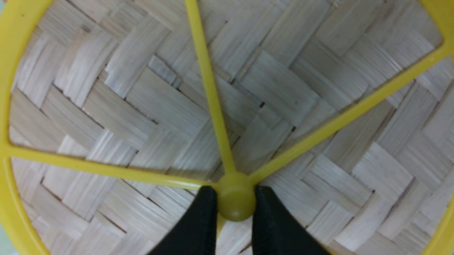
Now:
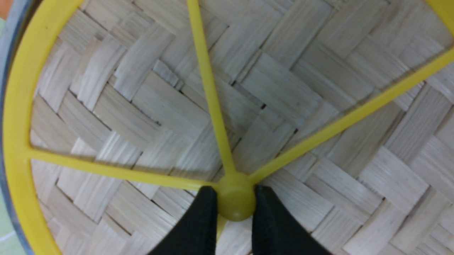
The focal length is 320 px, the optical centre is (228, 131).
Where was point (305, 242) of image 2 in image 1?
on the gripper
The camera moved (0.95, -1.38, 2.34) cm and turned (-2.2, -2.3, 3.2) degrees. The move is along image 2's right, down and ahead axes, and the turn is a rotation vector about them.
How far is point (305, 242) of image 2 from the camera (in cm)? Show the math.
Same point in image 1: it moves with the camera, so can't triangulate
Estimated depth ≈ 8.0 cm
